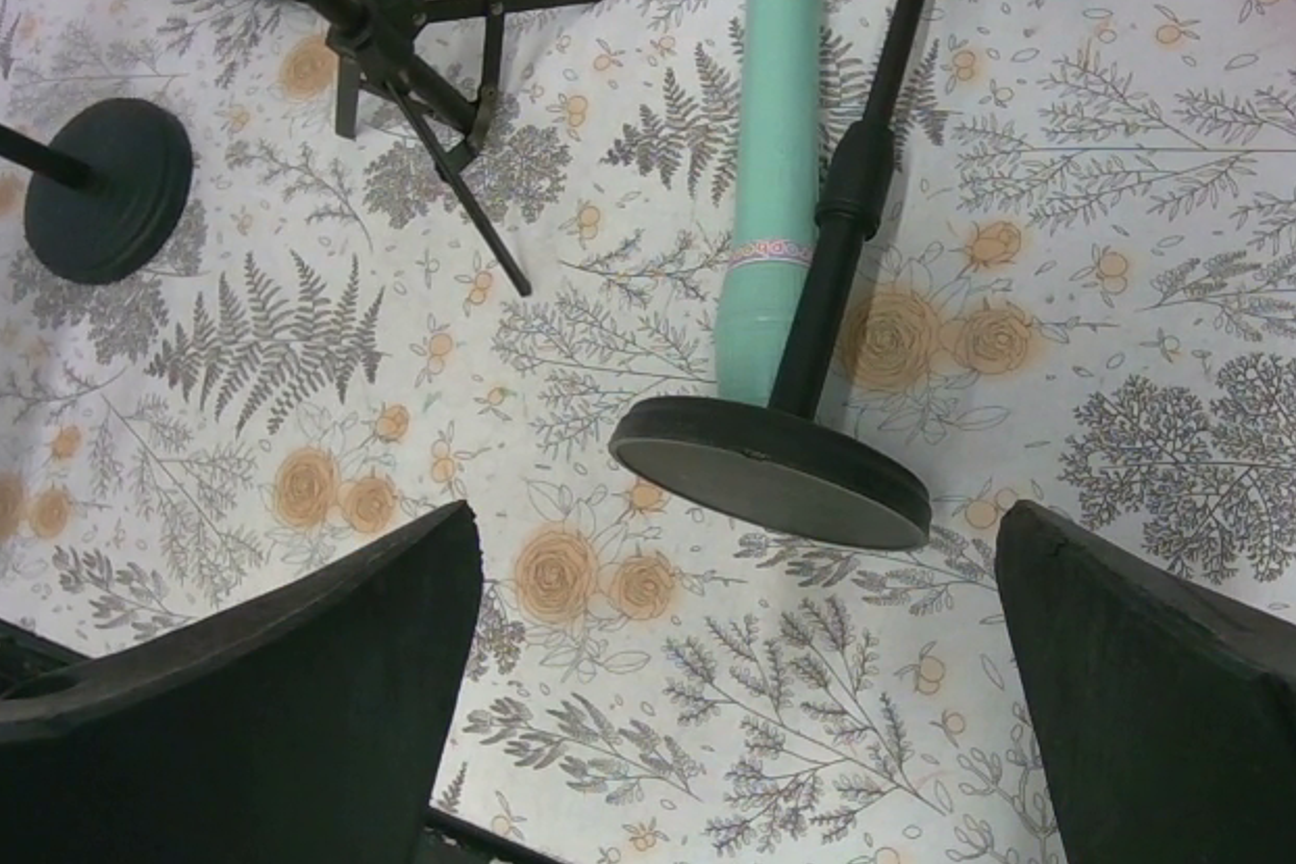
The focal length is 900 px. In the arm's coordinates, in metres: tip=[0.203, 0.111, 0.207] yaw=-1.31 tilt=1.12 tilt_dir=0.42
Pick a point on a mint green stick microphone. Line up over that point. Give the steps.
Mint green stick microphone: pixel (780, 73)
Going straight down, the gripper lands at: (918, 573)
Error right in the picture ≈ -0.043 m
Error up in the picture ≈ 0.201 m
Picture right, in the arm's axes = (cos(yaw), sin(yaw)) = (cos(-1.31), sin(-1.31)) = (0.258, -0.966)
Picture up, in the arm's axes = (-sin(yaw), cos(yaw)) = (0.966, 0.258)
Move = error right * picture right + error up * picture up = -0.043 * (0.258, -0.966) + 0.201 * (0.966, 0.258) = (0.183, 0.093) m
Target = tip + move = (0.203, 0.111) + (0.183, 0.093) = (0.386, 0.204) m
Distance to move = sqrt(0.183^2 + 0.093^2) = 0.205 m
Lined up before the move (within 0.02 m)? 0.205 >= 0.02, so no
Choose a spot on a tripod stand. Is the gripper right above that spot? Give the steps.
Tripod stand: pixel (374, 15)
Going straight down, the gripper lands at: (918, 573)
Error right in the picture ≈ -0.190 m
Error up in the picture ≈ 0.218 m
Picture right, in the arm's axes = (cos(yaw), sin(yaw)) = (cos(-1.31), sin(-1.31)) = (0.258, -0.966)
Picture up, in the arm's axes = (-sin(yaw), cos(yaw)) = (0.966, 0.258)
Move = error right * picture right + error up * picture up = -0.190 * (0.258, -0.966) + 0.218 * (0.966, 0.258) = (0.162, 0.240) m
Target = tip + move = (0.203, 0.111) + (0.162, 0.240) = (0.365, 0.351) m
Distance to move = sqrt(0.162^2 + 0.240^2) = 0.290 m
Lined up (within 0.02 m)? 0.290 >= 0.02, so no
